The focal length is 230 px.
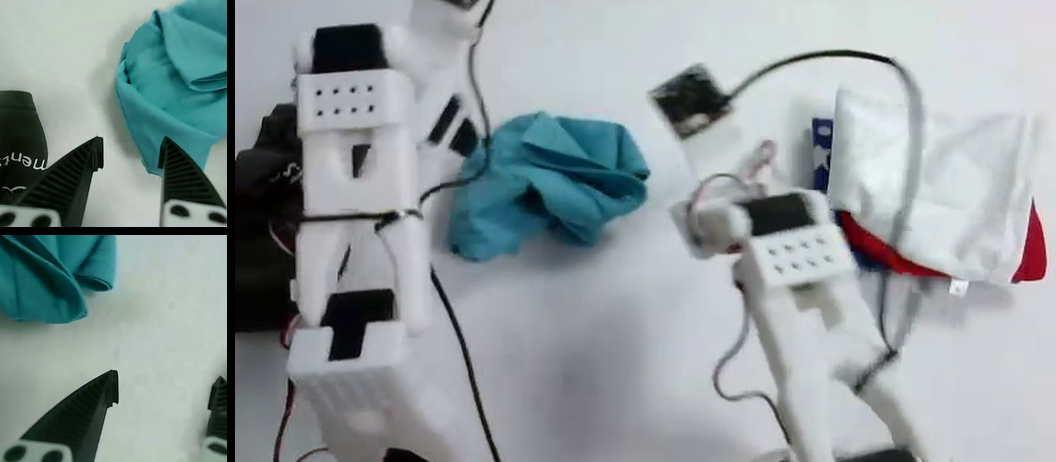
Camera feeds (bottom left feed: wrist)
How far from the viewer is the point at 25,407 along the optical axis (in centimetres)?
19.3

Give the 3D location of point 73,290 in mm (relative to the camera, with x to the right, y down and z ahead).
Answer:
(-28, -41, 163)

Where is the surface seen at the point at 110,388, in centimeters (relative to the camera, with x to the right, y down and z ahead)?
(-0.1, 2.1, 12.3)

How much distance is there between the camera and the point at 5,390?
19.3 cm

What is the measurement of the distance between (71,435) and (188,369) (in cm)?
14.4

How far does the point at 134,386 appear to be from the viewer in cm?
20.0

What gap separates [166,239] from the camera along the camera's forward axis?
0.211 metres

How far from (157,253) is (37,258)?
109mm

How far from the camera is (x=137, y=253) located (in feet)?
0.683

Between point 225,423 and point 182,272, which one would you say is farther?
point 182,272

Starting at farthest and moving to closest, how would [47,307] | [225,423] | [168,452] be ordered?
1. [168,452]
2. [47,307]
3. [225,423]

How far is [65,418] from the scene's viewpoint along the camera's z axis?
9.6 centimetres

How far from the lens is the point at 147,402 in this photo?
200 millimetres

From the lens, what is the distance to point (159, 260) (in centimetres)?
20.9

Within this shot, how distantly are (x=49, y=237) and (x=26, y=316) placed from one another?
0.196 ft

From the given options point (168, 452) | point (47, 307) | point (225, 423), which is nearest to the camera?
point (225, 423)

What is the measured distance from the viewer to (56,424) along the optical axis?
0.302ft

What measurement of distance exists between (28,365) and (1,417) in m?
0.046

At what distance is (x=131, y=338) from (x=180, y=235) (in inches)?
4.35

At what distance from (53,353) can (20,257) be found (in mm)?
77

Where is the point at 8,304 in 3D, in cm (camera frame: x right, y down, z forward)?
(-7.2, -3.1, 16.5)
